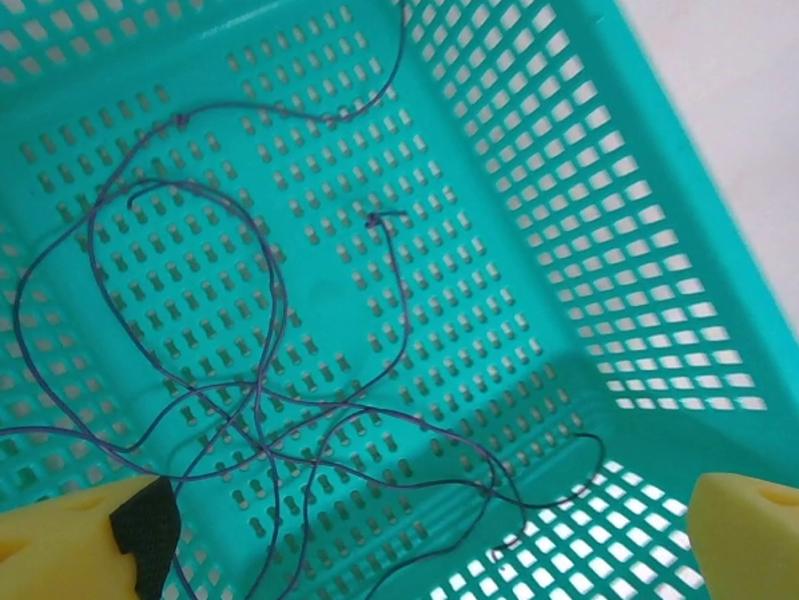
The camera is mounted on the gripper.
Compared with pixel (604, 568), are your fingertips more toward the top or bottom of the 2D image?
Top

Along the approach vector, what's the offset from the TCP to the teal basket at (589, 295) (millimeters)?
156 millimeters

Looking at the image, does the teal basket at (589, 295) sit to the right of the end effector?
Yes

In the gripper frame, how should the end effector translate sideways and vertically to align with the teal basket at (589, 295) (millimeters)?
Right 76 millimeters, down 31 millimeters

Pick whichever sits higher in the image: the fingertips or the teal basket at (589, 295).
The teal basket at (589, 295)

